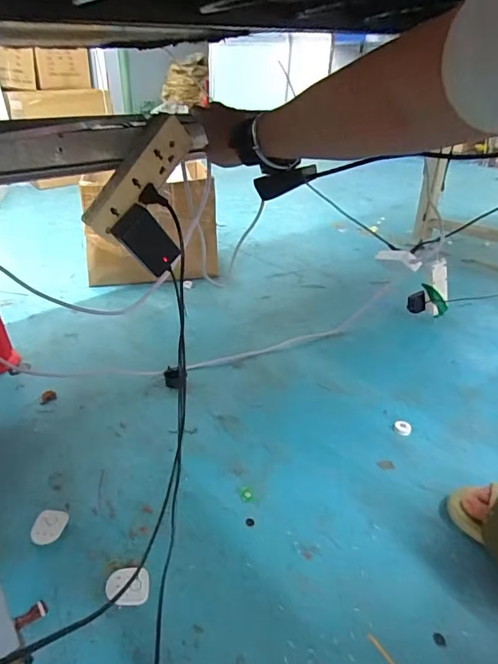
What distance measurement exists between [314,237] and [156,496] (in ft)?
5.554

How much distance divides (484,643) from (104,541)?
0.525 m

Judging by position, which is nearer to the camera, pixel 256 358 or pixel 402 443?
pixel 402 443

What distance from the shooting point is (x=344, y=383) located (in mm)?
1059

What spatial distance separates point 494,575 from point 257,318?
797 millimetres

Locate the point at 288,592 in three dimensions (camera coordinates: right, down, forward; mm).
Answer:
(52, 362, 608)

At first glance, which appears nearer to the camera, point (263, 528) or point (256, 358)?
point (263, 528)

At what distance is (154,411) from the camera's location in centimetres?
92.1

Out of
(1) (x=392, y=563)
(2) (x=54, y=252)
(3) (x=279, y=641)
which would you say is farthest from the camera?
(2) (x=54, y=252)

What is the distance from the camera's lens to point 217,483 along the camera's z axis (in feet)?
2.487

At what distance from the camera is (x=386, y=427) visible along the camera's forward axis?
3.020ft

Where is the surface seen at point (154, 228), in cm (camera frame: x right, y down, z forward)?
(-12.0, -12.9, 53.4)

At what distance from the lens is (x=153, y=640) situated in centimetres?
53.5

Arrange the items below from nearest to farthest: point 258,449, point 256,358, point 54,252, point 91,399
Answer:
point 258,449
point 91,399
point 256,358
point 54,252

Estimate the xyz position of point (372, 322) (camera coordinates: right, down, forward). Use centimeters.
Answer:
(33.9, -2.5, 127.7)

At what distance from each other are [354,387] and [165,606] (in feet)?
2.092

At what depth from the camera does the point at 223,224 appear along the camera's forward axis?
7.171ft

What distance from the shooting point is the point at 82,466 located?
2.526ft

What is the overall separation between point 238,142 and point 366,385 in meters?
0.714

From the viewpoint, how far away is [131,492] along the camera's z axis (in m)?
0.721

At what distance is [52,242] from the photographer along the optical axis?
159.0 cm

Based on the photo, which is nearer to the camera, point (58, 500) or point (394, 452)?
point (58, 500)

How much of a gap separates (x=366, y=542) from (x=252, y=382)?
44.5 cm
